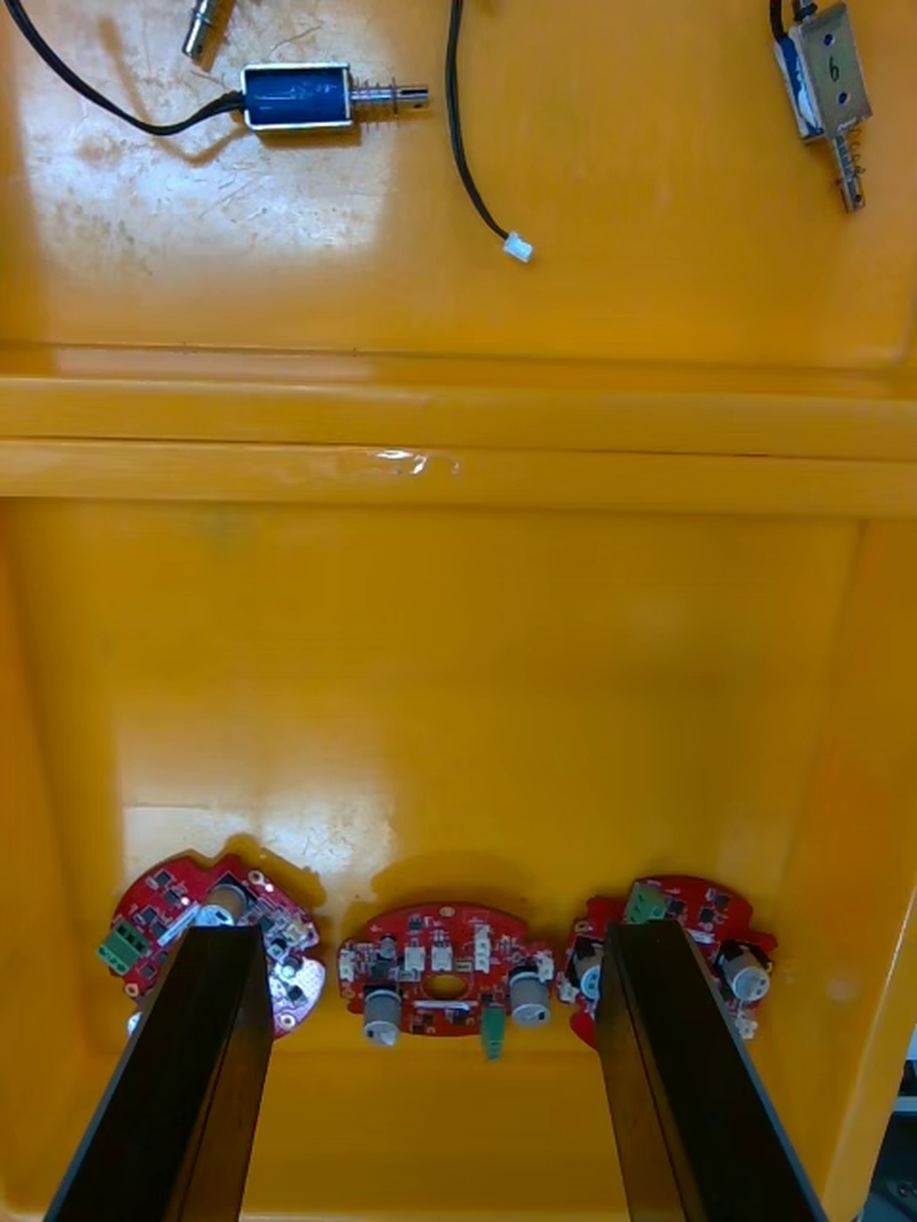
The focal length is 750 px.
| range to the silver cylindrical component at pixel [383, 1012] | 30.7 cm |
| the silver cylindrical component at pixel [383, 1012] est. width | 1.5 cm |
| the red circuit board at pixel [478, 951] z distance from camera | 29.8 cm |
